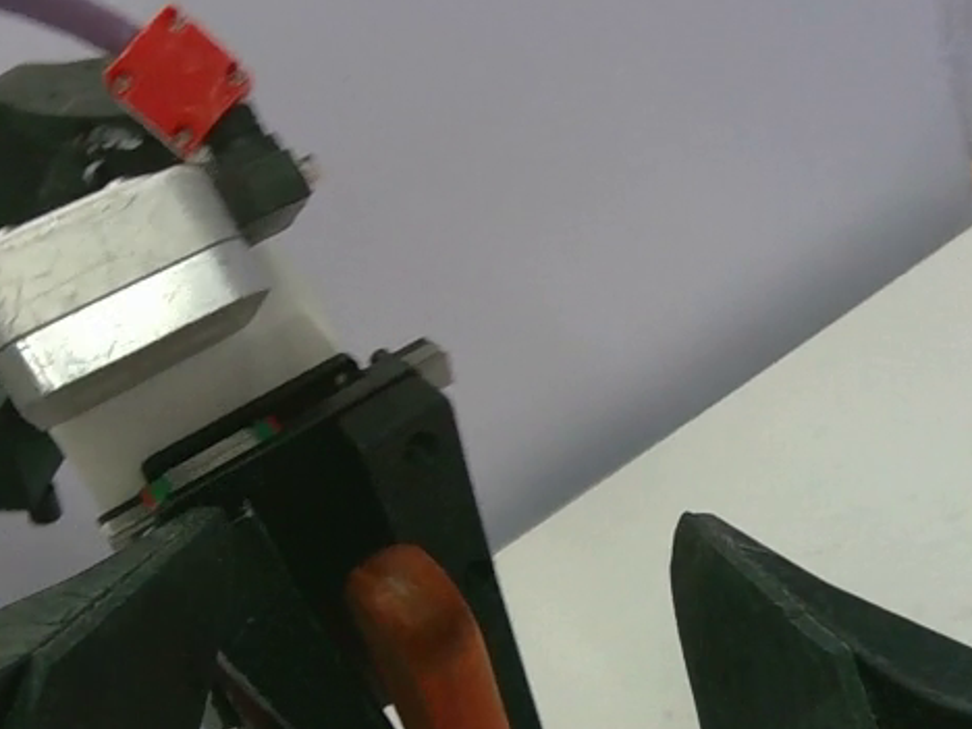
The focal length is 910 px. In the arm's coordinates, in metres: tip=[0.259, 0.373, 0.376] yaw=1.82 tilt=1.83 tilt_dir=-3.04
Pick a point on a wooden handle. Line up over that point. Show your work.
Wooden handle: at (412, 611)
Spot straight below the gripper: below the picture
Error right in the picture ≈ -0.010 m
Error up in the picture ≈ -0.009 m (measured parallel to the ground, though from here the point appears above the landing spot)
Picture right, in the arm's axes = (cos(yaw), sin(yaw)) = (cos(1.82), sin(1.82)) = (-0.247, 0.969)
Picture up, in the arm's axes = (-sin(yaw), cos(yaw)) = (-0.969, -0.247)
Move = error right * picture right + error up * picture up = -0.010 * (-0.247, 0.969) + (-0.009) * (-0.969, -0.247) = (0.011, -0.007) m
New position = tip + move = (0.259, 0.373) + (0.011, -0.007) = (0.270, 0.366) m
Distance to move = sqrt(0.011^2 + (-0.007)^2) = 0.013 m
Lined up before moving (within 0.02 m)? 0.013 < 0.02, so yes
